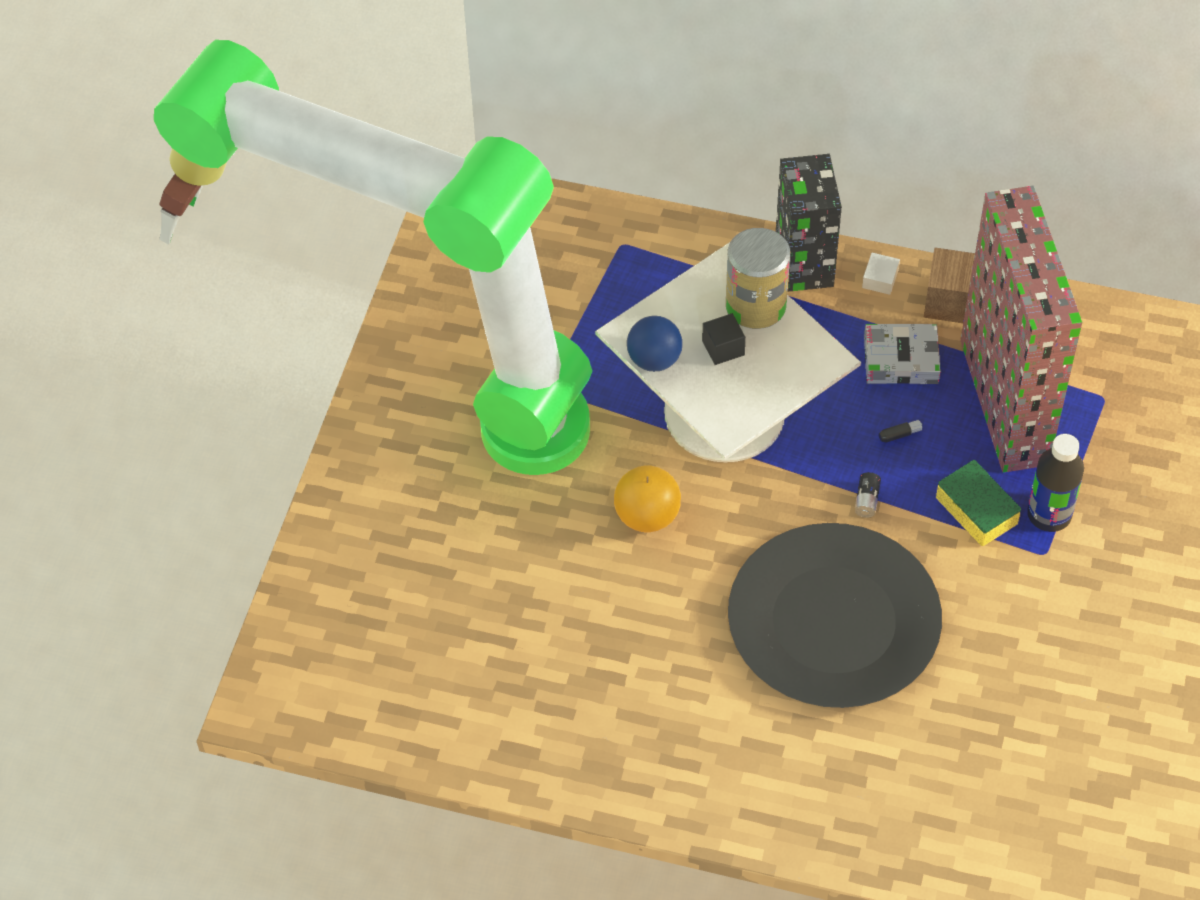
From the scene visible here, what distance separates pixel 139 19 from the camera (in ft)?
14.81

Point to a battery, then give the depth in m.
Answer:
(867, 495), 3.093 m

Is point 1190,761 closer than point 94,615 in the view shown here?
Yes

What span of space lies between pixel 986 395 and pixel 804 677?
44.9 cm

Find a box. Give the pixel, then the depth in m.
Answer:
(902,353), 3.209 m

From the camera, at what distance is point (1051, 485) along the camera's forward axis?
3.01 m

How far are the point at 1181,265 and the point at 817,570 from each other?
83.7cm

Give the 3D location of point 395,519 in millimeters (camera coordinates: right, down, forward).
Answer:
(-249, 85, 3116)

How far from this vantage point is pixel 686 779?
291.3 cm

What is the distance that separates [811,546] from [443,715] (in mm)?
487

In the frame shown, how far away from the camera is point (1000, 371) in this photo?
10.073 feet

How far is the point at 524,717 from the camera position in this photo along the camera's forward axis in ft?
9.71

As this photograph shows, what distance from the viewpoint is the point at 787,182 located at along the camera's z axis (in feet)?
10.48

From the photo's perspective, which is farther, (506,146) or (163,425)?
(163,425)

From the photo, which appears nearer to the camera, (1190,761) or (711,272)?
(1190,761)

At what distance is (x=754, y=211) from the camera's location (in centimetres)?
370.0

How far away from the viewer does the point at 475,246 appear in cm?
282.3

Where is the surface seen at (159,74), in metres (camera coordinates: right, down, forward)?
(-0.764, -0.652, 4.442)

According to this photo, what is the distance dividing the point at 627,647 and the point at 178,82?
2.769ft
